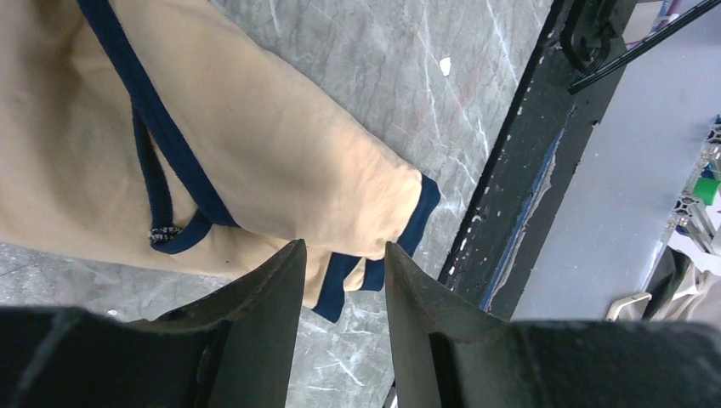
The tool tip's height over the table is 4.3cm.
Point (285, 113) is 1.8cm above the table.
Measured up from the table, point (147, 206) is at 1.7cm.
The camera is 15.6cm above the table.
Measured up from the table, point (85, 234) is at 1.7cm.
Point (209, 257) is 2.1cm above the table.
